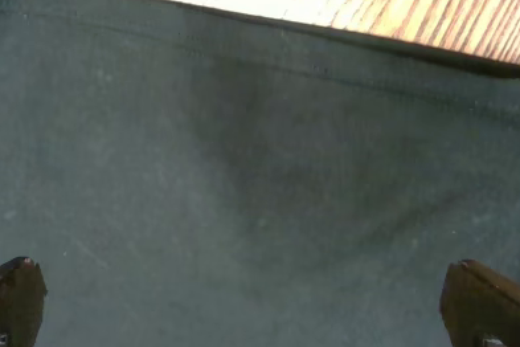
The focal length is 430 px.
**Question:** Is the black cloth located at (244,171) less than 20 cm away from the gripper tips or not?
**Answer:** Yes.

